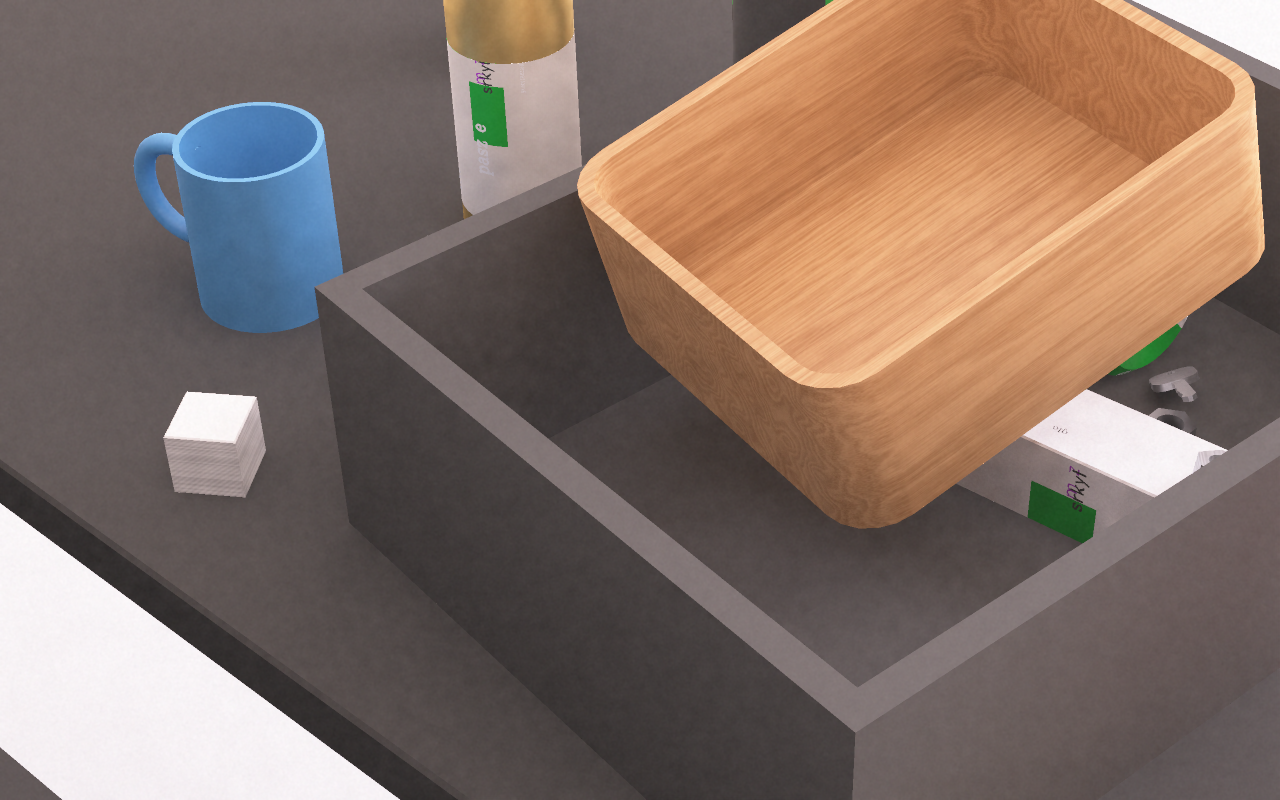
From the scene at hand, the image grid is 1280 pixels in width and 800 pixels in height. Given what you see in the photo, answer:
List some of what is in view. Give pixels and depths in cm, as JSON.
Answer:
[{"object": "key", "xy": [1177, 382], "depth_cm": 94.6}, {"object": "cube", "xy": [215, 444], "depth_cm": 91.3}]

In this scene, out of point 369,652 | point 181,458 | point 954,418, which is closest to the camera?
point 954,418

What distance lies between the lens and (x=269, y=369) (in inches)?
39.34

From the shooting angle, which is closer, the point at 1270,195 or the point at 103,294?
the point at 1270,195

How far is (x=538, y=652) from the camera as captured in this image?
2.678ft

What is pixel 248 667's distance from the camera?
0.873 meters

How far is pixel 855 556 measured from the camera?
88.7 cm

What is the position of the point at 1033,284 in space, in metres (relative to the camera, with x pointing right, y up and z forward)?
(0.137, 0.040, 0.769)

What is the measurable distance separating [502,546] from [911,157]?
10.11 inches

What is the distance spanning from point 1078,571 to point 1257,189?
196 millimetres

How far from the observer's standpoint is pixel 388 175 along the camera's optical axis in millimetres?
1123

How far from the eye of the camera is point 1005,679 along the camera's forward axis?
699 mm

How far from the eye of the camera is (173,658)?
2.104 metres

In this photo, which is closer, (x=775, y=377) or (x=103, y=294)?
(x=775, y=377)

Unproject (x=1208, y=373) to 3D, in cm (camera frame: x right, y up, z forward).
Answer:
(25.0, 1.2, 97.2)

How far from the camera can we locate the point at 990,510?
35.66 inches

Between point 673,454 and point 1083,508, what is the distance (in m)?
0.174

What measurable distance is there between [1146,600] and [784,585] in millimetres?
178
